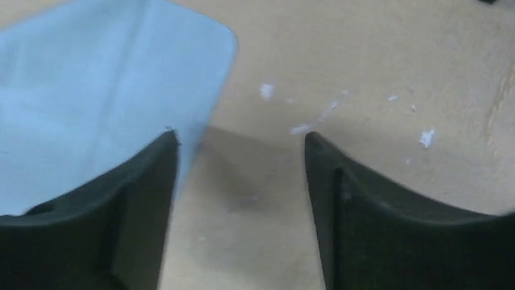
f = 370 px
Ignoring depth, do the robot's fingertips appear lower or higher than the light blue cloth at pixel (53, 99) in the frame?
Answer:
Lower.
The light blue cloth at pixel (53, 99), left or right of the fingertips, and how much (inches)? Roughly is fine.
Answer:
Left by 3 in.
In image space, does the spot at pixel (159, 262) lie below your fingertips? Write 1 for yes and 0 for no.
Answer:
1.
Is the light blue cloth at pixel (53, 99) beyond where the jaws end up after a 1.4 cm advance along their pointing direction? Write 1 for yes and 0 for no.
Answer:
1
